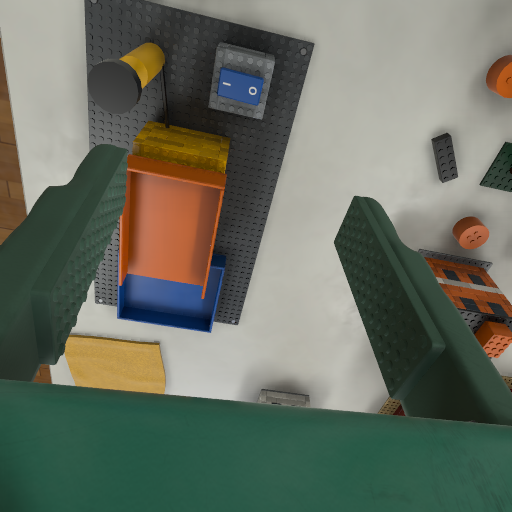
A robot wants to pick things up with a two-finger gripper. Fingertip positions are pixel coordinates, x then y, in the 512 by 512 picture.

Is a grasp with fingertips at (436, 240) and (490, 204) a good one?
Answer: No

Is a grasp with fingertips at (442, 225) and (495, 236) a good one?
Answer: Yes

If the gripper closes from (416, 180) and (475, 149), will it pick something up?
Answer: Yes

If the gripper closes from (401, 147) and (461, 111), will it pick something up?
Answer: No

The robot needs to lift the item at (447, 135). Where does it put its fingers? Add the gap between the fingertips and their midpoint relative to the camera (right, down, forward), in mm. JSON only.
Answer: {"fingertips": [[424, 165], [463, 150]], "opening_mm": 39, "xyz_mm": [190, -99, 393]}

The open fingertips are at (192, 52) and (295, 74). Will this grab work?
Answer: Yes

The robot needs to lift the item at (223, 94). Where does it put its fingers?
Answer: [[201, 70], [280, 89]]

